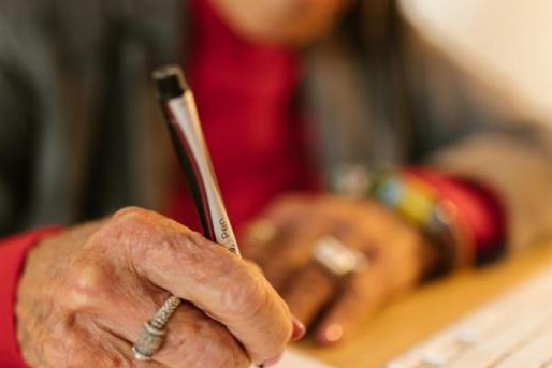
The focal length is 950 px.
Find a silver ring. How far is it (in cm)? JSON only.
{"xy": [155, 330], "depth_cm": 33.5}
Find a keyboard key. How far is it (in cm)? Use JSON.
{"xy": [466, 366], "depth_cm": 40.3}
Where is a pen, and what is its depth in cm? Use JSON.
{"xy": [194, 157], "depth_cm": 34.6}
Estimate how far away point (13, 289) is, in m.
0.401
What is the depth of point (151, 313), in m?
0.339
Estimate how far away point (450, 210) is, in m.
0.592
